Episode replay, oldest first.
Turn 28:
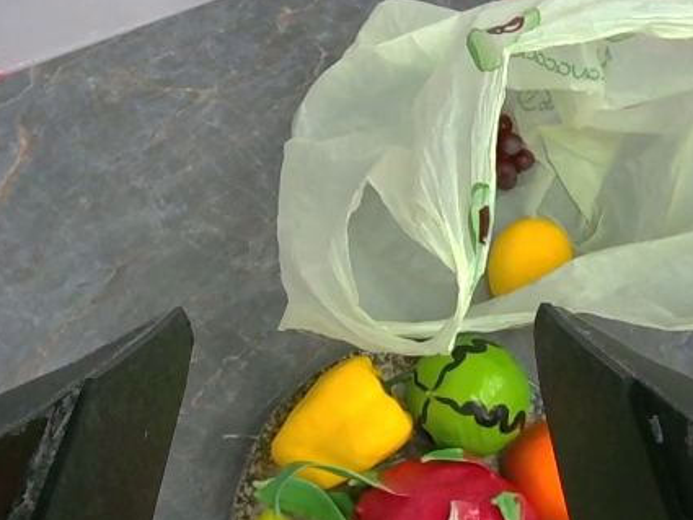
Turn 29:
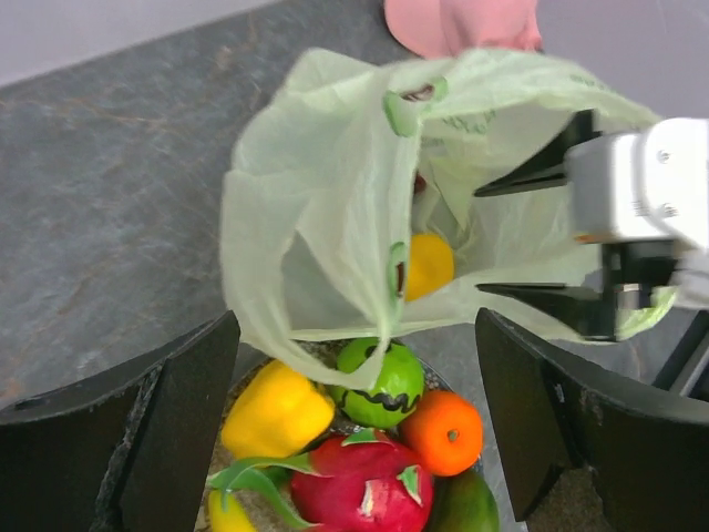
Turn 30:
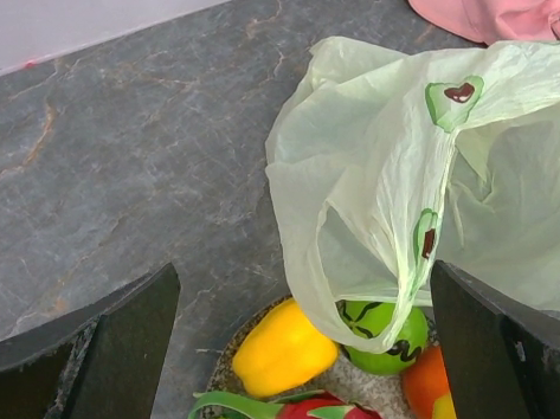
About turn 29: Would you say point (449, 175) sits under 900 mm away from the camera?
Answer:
yes
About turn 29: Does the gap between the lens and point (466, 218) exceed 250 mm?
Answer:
yes
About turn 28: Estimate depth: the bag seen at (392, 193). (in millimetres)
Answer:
Along the camera's viewing axis, the bag seen at (392, 193) is 352 mm out.
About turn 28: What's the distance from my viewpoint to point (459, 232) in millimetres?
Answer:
The range from the camera to point (459, 232) is 306 mm.
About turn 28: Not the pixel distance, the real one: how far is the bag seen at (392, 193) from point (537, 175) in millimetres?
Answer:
The actual distance between the bag seen at (392, 193) and point (537, 175) is close to 287 mm.
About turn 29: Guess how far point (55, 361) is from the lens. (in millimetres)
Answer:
The depth of point (55, 361) is 362 mm.
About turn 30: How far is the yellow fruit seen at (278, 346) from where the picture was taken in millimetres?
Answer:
From where the picture was taken, the yellow fruit seen at (278, 346) is about 382 mm away.
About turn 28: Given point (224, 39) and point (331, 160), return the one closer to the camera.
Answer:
Measured from the camera, the closer of point (224, 39) and point (331, 160) is point (331, 160).
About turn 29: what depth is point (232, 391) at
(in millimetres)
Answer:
The estimated depth of point (232, 391) from the camera is 378 mm.
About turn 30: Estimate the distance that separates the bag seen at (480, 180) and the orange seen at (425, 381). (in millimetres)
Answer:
Straight-line distance, the bag seen at (480, 180) to the orange seen at (425, 381): 280 mm.
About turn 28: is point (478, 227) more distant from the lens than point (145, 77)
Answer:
no
